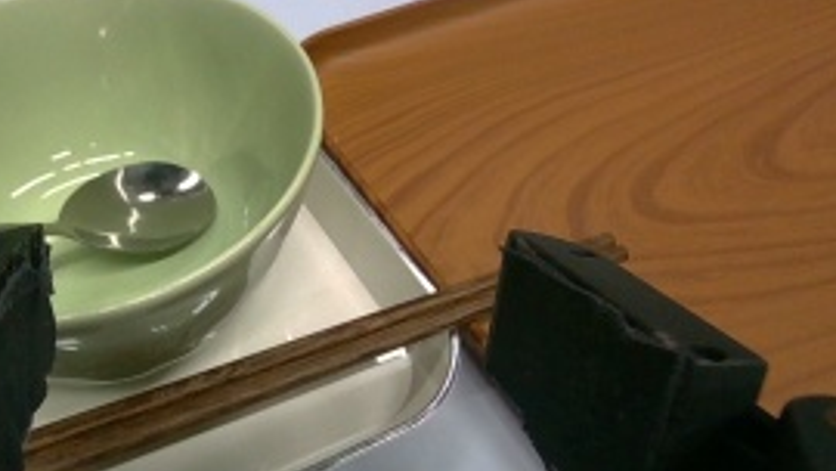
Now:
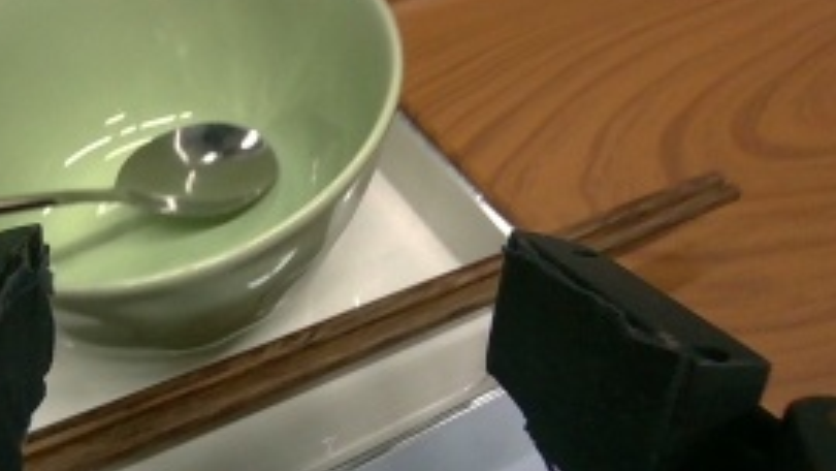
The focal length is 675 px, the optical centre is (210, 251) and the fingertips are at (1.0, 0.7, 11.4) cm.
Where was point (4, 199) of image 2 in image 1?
out of view
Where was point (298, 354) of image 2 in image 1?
[219, 388]
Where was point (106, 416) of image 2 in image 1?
[35, 440]
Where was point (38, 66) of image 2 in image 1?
out of view
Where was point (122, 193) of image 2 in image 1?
[64, 228]
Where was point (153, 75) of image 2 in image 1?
[99, 115]
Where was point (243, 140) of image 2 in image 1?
[182, 182]
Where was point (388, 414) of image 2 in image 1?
[302, 445]
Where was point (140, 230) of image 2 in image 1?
[80, 264]
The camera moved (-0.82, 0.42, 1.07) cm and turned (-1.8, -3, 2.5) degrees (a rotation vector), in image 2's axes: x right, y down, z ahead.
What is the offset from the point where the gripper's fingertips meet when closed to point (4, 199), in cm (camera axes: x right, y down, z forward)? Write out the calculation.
Match in image 1: out of view, so can't triangulate
Estimated depth ≈ 14.6 cm
Right of the camera = (x - centre x) × depth / focal length = (4 - 210) × 14.6 / 675 = -4.5 cm
Down from the camera = (y - centre y) × depth / focal length = (199 - 251) × 14.6 / 675 = -1.1 cm
Offset = (right, down, depth) - fingertips = (-4.5, -1.1, 14.6) - (1.0, 0.7, 11.4) = (-5.5, -1.8, 3.2) cm
If I closed now, would that point be between the fingertips? no
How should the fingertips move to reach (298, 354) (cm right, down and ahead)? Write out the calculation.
Match in image 1: (219, 388)
Lens distortion: small
With the camera's turn undone = (219, 388) rotated by (1.8, 3, -2.5) degrees = (260, 365)
Shift in x = 260 - 298 = -38 px
Pixels from centre = 260 - 210 = 50 px
Depth = (focal length × move right - pixels from centre × move ahead) / shift = (675 × (-0.82) - 50 × 1.07) / (-38) = (-553.5 - 53.5) / (-38) = -607 / (-38) = 16.0 cm
Right of the camera = (x - centre x) × depth / focal length = (298 - 210) × 16.0 / 675 = 2.1 cm
Down from the camera = (y - centre y) × depth / focal length = (354 - 251) × 16.0 / 675 = 2.4 cm
Offset = (right, down, depth) - fingertips = (2.1, 2.4, 16.0) - (1.0, 0.7, 11.4) = (1.1, 1.7, 4.6) cm
If I closed now, would that point be between the fingertips? no
